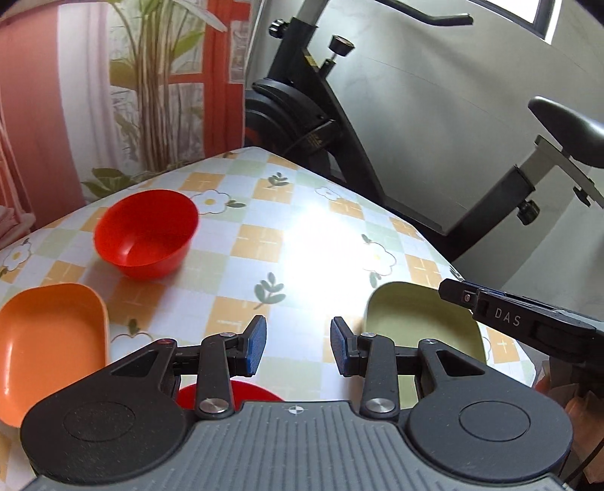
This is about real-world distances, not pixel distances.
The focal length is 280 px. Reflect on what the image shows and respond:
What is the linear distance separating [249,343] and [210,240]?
0.796 feet

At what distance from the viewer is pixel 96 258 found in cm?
27.6

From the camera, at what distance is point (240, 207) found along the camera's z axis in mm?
377

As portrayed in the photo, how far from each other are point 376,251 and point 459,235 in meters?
0.330

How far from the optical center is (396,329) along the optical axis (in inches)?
11.05

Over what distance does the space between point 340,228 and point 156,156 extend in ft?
1.349

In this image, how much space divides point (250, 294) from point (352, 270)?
124 mm

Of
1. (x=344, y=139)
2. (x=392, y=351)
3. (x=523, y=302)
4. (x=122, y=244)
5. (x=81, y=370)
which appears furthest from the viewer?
(x=344, y=139)

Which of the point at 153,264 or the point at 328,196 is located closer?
the point at 153,264

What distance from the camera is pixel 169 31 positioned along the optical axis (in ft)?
1.143

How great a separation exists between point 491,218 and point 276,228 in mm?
458

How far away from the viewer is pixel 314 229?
36.9cm

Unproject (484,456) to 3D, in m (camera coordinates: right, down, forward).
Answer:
(0.037, 0.040, 0.036)

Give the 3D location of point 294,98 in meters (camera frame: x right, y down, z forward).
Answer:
(-0.005, -0.375, 0.604)

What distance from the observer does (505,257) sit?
0.760m

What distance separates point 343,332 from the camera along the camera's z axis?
0.380 feet

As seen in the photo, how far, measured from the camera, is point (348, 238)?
14.54 inches

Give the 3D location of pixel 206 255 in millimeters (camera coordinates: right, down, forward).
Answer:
(-102, 1, 310)

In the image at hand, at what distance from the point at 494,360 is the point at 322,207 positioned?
1.047 feet

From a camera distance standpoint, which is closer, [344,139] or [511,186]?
[511,186]

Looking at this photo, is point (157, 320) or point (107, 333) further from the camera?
point (157, 320)

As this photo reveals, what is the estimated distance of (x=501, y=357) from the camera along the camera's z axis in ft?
0.888

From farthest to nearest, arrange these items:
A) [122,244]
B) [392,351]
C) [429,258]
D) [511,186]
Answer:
[511,186]
[429,258]
[122,244]
[392,351]
